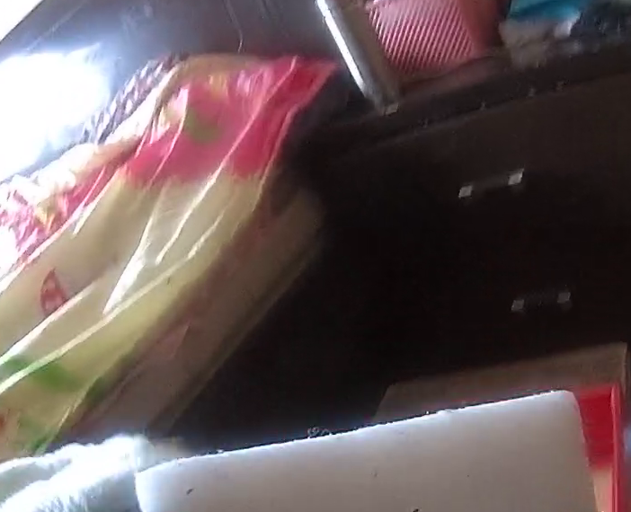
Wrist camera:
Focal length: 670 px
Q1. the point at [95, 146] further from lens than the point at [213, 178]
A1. Yes.

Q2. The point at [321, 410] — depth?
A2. 36.0 inches.

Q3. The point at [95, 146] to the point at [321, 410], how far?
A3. 27.7 inches.

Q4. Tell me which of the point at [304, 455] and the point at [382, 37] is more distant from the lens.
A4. The point at [382, 37].

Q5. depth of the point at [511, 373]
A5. 25.6 inches.

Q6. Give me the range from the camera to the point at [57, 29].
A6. 59.6 inches.

